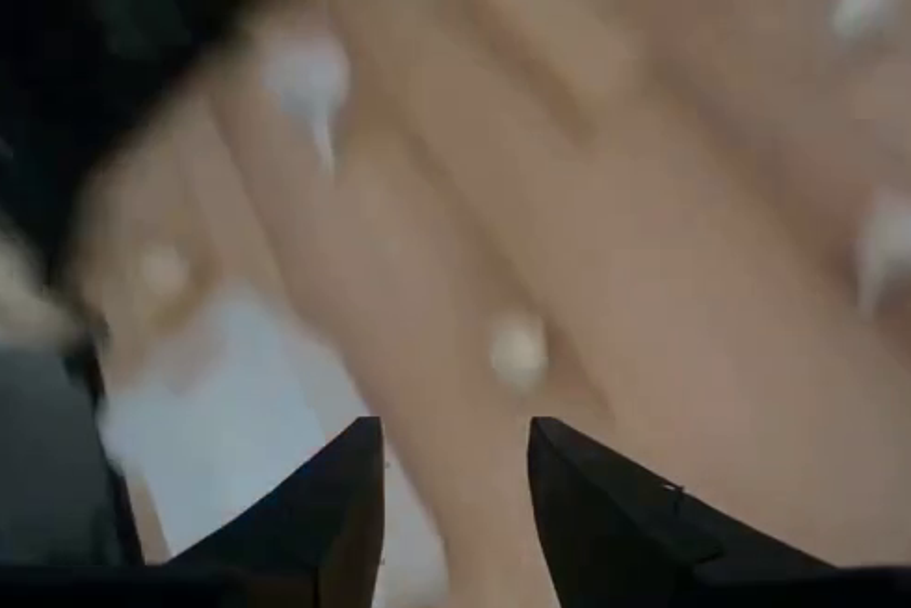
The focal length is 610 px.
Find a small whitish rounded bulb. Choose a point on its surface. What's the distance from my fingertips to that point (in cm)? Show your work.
Where the fingertips would meet: pixel (464, 441), depth ≈ 10.9 cm
Small whitish rounded bulb: pixel (517, 337), depth ≈ 33.8 cm
Forward = object depth - fingertip depth = 33.8 - 10.9 = 22.9 cm
Right of the fingertips ≈ 5.2 cm
Down from the fingertips ≈ -1.9 cm
Straight-line distance = √(forward² + right² + down²) = √(22.9² + 5.2² + (-1.9)²) = 23.6 cm
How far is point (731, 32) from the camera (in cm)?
32.2
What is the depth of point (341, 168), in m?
0.44
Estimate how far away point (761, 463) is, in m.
0.26
